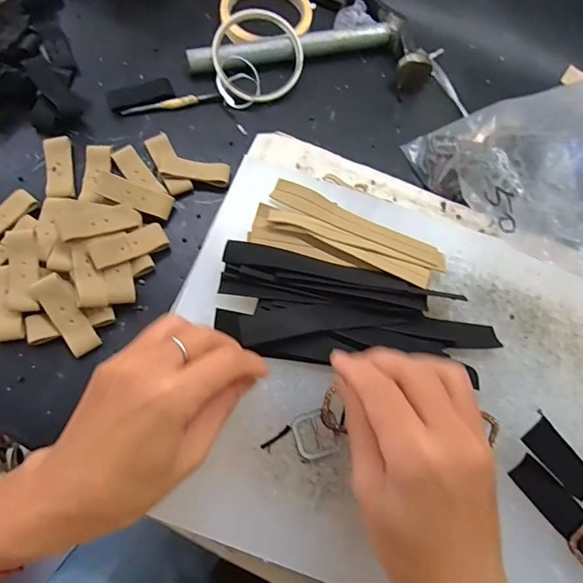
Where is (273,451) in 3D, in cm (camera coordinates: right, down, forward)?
(-1.1, 9.9, 26.5)

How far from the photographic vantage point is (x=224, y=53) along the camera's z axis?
409mm

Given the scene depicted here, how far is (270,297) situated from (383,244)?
0.309 feet

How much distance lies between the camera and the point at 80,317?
12.25 inches

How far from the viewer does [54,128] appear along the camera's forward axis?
372 mm

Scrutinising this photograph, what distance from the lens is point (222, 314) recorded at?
28.3cm

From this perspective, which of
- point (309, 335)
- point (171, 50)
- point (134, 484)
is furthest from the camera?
point (171, 50)

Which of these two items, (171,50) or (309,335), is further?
(171,50)

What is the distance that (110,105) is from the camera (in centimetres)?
39.2

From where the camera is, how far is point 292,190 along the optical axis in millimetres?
330

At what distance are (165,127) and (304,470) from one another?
1.044 ft

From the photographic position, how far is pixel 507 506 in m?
0.272

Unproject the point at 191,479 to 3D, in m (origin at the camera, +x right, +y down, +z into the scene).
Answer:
(-0.059, 0.110, 0.247)

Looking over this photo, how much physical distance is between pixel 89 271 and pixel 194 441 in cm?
16.9

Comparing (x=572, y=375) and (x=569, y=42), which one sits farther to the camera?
(x=569, y=42)

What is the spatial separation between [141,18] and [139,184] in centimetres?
21.1

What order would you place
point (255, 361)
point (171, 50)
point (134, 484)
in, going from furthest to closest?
1. point (171, 50)
2. point (255, 361)
3. point (134, 484)

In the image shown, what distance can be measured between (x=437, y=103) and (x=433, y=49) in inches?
2.84

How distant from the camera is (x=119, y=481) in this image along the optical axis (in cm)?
18.7

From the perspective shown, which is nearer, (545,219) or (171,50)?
(545,219)

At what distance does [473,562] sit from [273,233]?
8.67 inches

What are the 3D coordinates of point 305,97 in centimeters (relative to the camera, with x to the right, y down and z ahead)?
(1.4, -19.1, 42.5)

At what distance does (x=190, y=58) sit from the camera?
40.1cm
